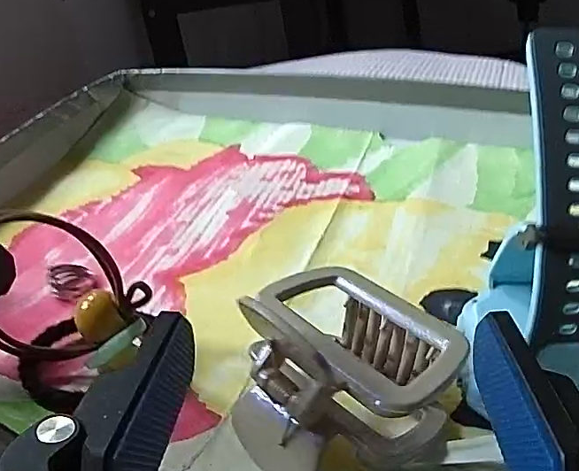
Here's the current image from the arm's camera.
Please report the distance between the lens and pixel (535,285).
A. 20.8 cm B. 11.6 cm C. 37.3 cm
B.
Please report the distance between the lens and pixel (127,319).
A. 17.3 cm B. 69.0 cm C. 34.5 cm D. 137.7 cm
A.
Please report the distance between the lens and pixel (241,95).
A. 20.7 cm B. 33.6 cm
B.
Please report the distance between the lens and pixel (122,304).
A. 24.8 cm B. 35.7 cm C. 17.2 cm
C.
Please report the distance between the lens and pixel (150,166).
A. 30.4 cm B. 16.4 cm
A.
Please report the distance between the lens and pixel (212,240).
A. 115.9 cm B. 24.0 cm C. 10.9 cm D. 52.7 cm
B.
